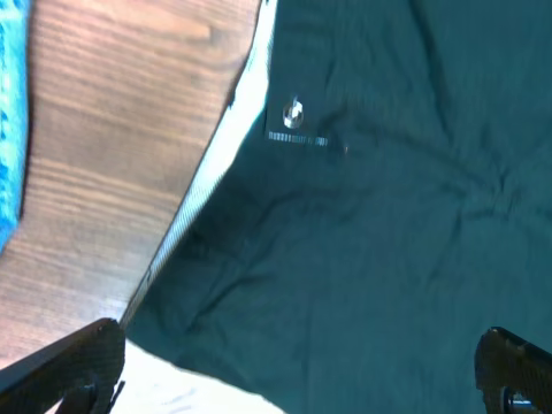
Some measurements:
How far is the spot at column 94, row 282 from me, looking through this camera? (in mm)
roughly 298 mm
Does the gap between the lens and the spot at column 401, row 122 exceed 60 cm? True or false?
false
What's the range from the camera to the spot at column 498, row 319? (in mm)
roughly 328 mm
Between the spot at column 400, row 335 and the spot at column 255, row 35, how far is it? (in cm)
roughly 27.5 cm
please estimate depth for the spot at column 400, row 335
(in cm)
roughly 32.7 cm
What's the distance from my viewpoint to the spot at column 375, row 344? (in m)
roughly 0.327 m
